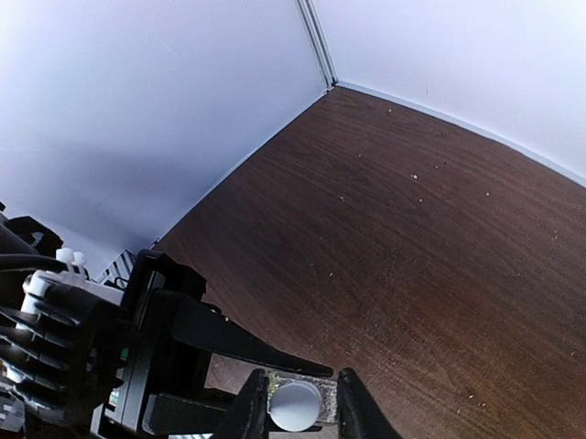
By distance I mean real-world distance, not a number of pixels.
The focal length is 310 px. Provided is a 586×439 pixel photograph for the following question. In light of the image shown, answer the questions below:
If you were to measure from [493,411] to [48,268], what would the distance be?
1.500ft

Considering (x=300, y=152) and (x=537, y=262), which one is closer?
(x=537, y=262)

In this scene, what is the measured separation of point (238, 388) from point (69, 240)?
1.602ft

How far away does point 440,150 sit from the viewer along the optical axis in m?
0.558

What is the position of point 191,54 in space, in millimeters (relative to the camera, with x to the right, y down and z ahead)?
(-223, -346, 570)

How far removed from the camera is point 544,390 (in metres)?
0.274

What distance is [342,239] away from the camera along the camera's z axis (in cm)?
51.8

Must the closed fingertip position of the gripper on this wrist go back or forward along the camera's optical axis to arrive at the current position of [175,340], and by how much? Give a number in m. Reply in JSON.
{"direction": "forward", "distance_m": 0.037}

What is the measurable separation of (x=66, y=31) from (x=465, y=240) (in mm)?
777

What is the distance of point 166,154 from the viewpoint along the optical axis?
2.110ft

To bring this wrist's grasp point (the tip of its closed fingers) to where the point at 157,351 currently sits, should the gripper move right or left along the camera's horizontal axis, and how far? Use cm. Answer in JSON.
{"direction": "left", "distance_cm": 6.3}

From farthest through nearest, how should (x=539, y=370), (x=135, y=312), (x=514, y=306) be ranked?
(x=514, y=306)
(x=539, y=370)
(x=135, y=312)

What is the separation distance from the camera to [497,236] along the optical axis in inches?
16.66

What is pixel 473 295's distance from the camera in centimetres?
38.8

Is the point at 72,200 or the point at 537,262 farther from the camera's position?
the point at 72,200

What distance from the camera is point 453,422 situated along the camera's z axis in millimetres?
302

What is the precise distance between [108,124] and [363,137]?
534 mm

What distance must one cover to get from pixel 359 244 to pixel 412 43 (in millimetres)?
433

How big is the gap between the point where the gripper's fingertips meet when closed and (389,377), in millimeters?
341

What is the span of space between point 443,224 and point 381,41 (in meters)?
0.432

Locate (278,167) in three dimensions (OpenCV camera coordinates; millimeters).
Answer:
(-40, -109, 673)

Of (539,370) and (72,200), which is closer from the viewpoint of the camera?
(539,370)

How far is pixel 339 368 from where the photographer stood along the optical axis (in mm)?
397

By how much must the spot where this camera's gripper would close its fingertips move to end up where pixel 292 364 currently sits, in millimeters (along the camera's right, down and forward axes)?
(-4, 10, 34)

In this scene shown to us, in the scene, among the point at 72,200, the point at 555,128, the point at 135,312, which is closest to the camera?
the point at 135,312

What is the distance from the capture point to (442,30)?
468 mm

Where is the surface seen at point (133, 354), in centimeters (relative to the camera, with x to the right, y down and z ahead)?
(-7.4, 6.2, 11.7)
